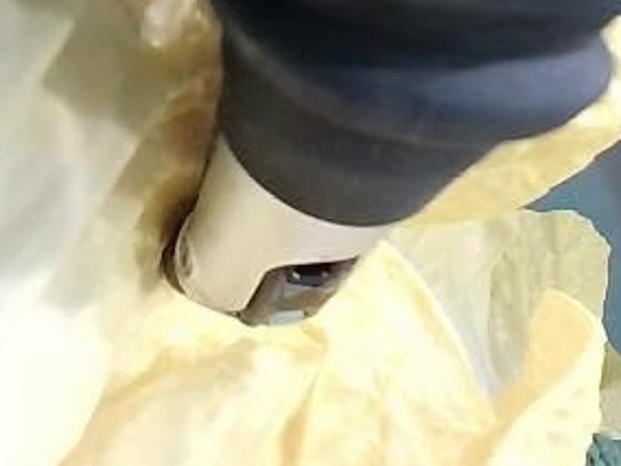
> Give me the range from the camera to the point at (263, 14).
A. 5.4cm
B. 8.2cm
B.
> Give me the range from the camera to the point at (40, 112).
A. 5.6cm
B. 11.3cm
B.
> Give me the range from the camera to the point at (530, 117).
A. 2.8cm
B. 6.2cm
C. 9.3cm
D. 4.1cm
C.
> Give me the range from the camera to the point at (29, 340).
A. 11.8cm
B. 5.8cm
A.
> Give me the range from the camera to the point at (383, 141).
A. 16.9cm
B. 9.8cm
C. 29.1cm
B.
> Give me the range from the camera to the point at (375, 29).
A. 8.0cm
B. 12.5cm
A.
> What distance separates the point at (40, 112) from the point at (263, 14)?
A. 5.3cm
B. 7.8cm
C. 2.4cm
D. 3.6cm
A.
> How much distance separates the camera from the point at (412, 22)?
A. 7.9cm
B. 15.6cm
A.
